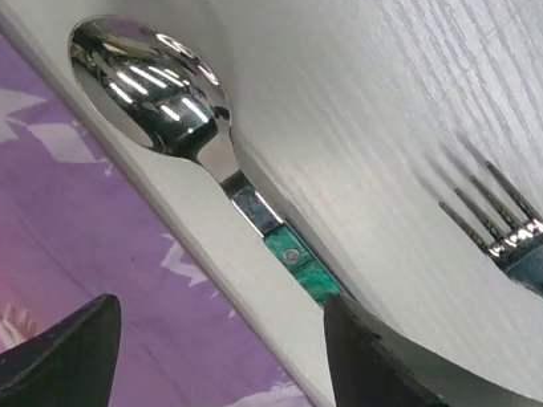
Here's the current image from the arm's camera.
The fork seen at column 513, row 233 has a depth from the camera of 20.3 cm.
The depth at the spoon seen at column 155, row 82 is 17.3 cm.
Relative to the camera, point column 201, row 265 sits at a depth of 21.7 cm.
The camera sees point column 29, row 251 at a depth of 21.6 cm.
